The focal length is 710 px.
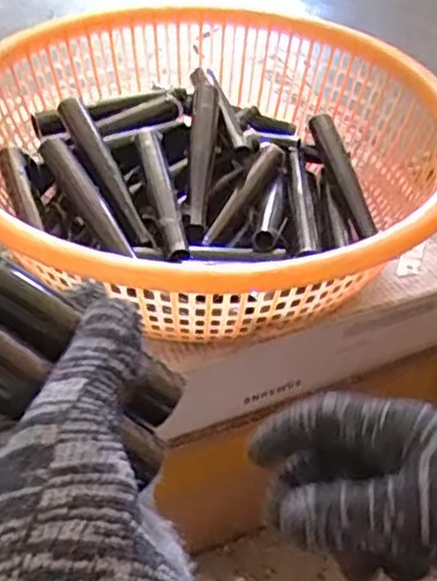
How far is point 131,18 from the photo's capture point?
2.242 feet

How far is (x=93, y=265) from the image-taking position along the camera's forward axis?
0.41 metres

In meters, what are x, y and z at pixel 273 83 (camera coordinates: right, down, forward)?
(0.057, -0.214, 0.735)

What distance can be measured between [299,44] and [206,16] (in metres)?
0.10

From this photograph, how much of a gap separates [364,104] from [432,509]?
1.520 feet

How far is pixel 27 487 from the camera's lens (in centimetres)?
18.6

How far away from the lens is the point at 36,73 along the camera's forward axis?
644 mm

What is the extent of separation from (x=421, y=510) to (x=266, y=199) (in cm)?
40.4

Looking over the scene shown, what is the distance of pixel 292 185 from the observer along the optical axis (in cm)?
63.5

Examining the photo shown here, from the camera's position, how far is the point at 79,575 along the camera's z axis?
0.572 feet

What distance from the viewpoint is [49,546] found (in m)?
0.18

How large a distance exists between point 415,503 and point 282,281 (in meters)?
0.16

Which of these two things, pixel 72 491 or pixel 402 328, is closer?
pixel 72 491

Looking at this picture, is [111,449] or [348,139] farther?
[348,139]

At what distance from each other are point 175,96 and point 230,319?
271 millimetres

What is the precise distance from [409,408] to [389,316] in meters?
0.27

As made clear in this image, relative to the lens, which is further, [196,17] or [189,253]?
[196,17]

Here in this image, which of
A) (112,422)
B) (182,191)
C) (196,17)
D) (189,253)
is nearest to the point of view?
(112,422)

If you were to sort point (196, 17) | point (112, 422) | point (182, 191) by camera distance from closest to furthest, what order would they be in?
point (112, 422)
point (182, 191)
point (196, 17)

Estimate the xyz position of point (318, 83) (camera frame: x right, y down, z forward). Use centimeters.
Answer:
(9.9, -20.5, 70.2)

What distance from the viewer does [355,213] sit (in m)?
0.63

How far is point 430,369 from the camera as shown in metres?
0.79

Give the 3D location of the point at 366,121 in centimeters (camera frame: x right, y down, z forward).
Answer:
(14.0, -16.0, 66.9)
